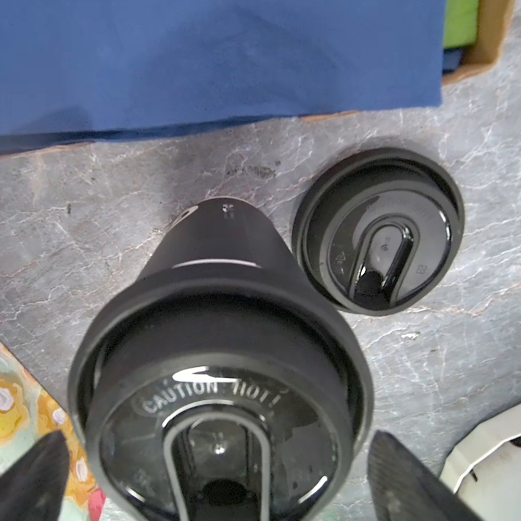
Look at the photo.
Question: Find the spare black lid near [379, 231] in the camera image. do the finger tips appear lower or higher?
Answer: In the camera image, the finger tips appear lower than the spare black lid near [379, 231].

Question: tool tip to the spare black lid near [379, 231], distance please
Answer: I estimate 133 millimeters.

